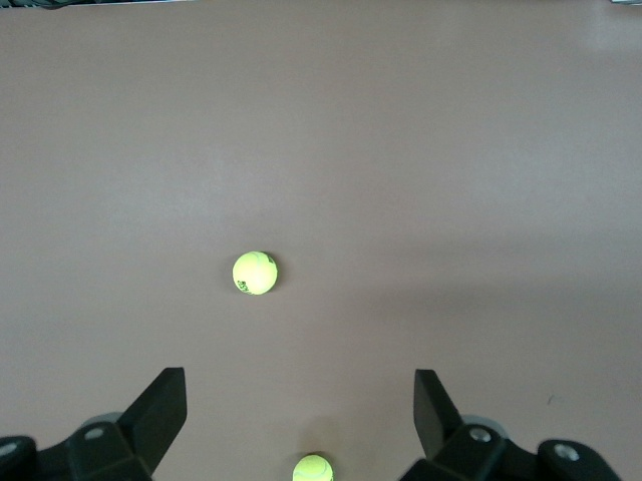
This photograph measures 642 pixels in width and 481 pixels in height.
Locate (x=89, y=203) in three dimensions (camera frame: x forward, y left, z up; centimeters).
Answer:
(62.6, 38.0, 6.6)

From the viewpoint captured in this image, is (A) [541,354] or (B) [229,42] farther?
(A) [541,354]

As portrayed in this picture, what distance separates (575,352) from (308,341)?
17.70 inches

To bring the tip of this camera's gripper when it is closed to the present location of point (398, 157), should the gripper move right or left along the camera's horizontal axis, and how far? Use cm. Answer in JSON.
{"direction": "right", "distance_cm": 13.0}

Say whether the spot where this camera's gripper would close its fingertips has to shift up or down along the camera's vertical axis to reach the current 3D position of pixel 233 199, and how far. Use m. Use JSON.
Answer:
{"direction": "up", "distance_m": 0.135}

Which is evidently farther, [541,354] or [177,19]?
[541,354]

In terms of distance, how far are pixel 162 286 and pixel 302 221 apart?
254mm

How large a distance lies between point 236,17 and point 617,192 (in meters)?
0.676

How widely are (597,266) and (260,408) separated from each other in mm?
610

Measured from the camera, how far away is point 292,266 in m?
0.636

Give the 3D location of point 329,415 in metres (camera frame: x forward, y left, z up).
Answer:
(0.655, -0.009, -0.288)

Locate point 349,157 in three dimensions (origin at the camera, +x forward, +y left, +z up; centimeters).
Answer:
(62.3, -4.1, 13.9)

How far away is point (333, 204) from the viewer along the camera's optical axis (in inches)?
24.74

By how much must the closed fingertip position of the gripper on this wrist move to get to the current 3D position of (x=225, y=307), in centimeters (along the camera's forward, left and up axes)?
(47.6, 15.3, -4.0)

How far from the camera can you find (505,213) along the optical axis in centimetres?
63.1

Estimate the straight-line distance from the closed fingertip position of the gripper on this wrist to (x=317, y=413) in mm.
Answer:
538

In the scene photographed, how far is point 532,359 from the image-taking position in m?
0.649

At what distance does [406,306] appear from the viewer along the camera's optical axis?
0.641m

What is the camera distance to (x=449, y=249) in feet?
2.082

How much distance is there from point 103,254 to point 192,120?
26.1 centimetres

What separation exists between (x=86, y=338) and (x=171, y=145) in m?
0.349

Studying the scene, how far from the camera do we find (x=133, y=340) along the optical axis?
0.643 m

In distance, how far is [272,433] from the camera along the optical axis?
2.154 ft

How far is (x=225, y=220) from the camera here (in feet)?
2.065

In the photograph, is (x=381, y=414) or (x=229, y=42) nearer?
(x=229, y=42)
